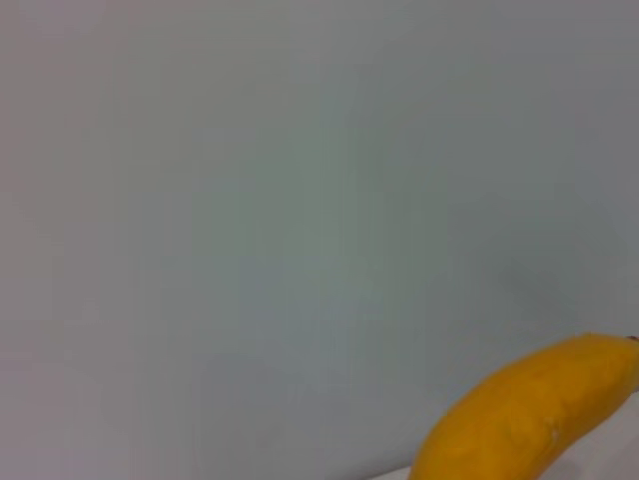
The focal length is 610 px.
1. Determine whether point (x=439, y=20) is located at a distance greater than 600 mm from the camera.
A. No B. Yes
A.
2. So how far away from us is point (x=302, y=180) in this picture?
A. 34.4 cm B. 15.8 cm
A.
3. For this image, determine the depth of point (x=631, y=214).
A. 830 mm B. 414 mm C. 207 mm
B.
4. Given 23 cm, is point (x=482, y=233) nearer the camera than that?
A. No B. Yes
A.
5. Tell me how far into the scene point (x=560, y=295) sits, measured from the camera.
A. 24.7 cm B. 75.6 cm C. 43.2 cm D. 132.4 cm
C.
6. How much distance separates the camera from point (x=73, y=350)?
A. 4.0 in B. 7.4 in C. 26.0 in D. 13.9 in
D.
